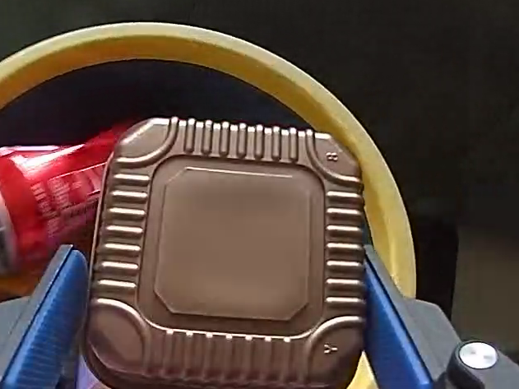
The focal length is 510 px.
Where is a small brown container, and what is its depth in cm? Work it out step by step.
Location: (229, 232)
Endpoints: (93, 252), (362, 276)
Size in pixels = √((362 - 93)² + (276 - 252)²) = 270 px
Actual size ≈ 5.5 cm
Depth = focal length · actual size / size in pixels = 510 · 5.5 / 270 = 10.4 cm
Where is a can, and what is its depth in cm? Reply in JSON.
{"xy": [29, 199], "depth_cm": 20.7}
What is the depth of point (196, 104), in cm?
28.2
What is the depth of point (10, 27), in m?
0.74
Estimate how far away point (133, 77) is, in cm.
26.9
